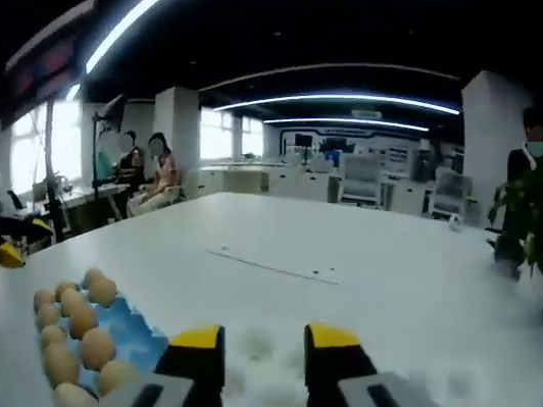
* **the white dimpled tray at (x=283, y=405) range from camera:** 0.118 m.
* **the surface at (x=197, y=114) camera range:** 4.239 m.
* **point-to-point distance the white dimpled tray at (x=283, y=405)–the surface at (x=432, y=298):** 0.286 m.
